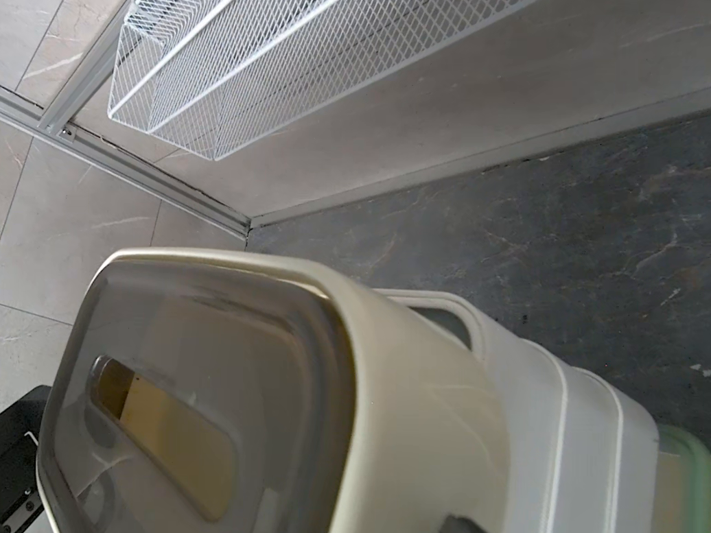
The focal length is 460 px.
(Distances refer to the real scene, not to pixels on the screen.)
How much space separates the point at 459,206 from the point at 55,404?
1.734ft

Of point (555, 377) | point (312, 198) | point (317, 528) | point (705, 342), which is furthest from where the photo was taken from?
point (312, 198)

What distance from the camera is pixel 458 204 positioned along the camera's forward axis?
2.091 ft

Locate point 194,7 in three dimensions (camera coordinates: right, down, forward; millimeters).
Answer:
(-152, -230, 417)

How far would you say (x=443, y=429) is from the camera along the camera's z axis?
10.7 centimetres

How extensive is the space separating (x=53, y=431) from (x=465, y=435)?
0.615 feet

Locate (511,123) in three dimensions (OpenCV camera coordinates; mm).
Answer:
(163, -150, 597)

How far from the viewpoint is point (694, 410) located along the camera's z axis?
1.486 ft

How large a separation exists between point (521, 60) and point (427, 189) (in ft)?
0.645

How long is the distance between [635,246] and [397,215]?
0.264 meters

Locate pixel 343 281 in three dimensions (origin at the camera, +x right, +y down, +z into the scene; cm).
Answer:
(-0.4, 0.3, 11.3)

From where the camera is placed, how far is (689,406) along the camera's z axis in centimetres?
45.5

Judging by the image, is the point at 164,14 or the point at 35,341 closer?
the point at 164,14

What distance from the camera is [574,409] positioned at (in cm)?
21.6

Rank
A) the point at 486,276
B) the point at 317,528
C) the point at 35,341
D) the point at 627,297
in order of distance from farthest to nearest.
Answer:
the point at 35,341
the point at 486,276
the point at 627,297
the point at 317,528

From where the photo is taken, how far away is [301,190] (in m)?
0.804

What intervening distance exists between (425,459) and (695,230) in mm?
473

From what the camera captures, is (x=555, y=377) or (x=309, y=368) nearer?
(x=309, y=368)

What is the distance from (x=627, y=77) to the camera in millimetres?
523

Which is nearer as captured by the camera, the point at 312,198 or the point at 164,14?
the point at 164,14

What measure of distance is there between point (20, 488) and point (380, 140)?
1.798 feet

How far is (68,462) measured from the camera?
6.86 inches

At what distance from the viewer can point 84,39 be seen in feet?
1.640
